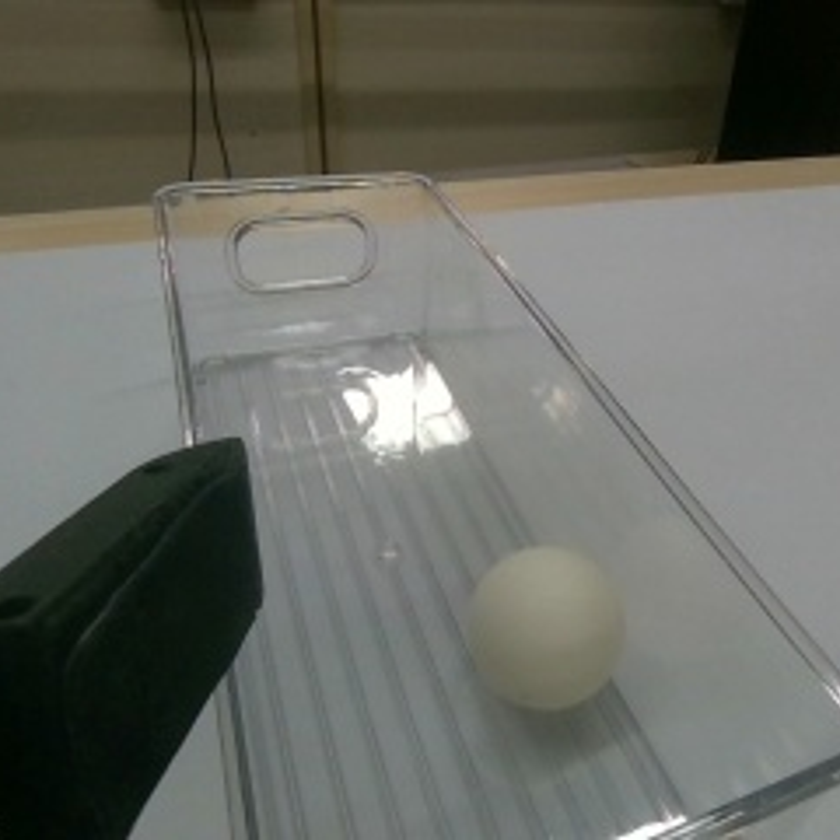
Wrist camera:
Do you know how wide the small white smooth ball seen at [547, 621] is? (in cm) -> The small white smooth ball seen at [547, 621]: about 3.8 centimetres.
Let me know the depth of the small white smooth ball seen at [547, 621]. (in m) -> 0.182 metres, roughly.
